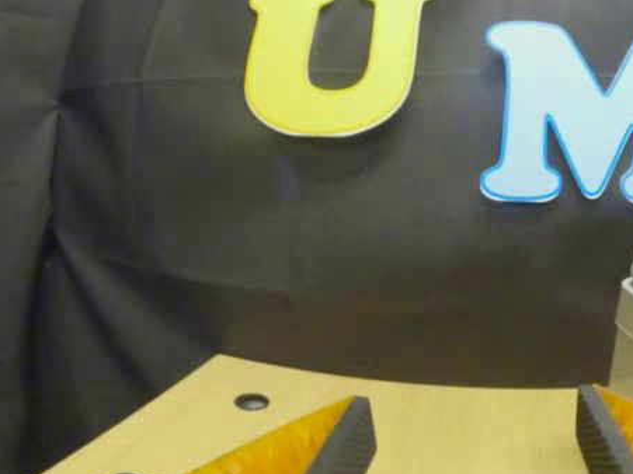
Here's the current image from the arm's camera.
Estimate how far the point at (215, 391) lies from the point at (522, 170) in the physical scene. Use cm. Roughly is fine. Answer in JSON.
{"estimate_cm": 68}
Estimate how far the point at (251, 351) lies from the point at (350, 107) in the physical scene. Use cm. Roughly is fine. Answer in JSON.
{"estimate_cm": 55}
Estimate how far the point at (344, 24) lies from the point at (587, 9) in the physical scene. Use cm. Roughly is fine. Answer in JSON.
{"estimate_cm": 44}
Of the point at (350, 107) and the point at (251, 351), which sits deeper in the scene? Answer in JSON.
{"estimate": "point at (251, 351)"}
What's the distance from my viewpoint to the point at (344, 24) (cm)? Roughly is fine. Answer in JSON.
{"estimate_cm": 73}
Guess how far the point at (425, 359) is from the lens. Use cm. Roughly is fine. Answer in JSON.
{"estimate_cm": 76}
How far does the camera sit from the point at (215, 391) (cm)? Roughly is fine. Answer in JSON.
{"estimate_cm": 75}
